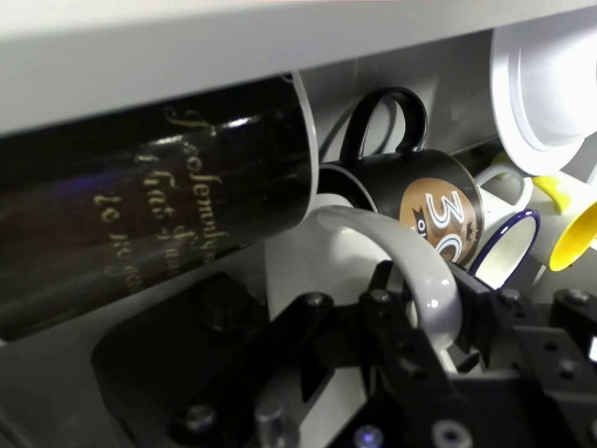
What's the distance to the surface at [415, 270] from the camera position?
approximately 0.144 m

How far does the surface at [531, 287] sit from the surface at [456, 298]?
approximately 0.441 m

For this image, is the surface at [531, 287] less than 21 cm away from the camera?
no

